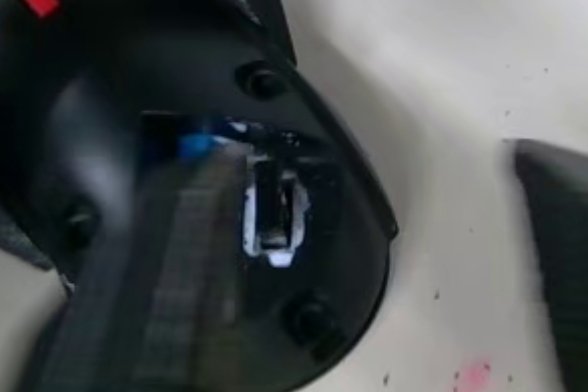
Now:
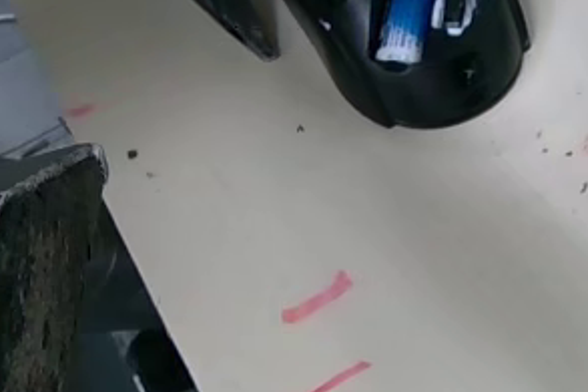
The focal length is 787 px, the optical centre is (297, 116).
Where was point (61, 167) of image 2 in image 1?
on the gripper
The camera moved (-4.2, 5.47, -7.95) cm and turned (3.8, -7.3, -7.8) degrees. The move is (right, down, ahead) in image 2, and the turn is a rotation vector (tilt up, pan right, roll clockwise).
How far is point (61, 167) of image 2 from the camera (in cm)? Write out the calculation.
Match in image 1: it moves with the camera, so can't triangulate
Estimated depth ~ 9.0 cm
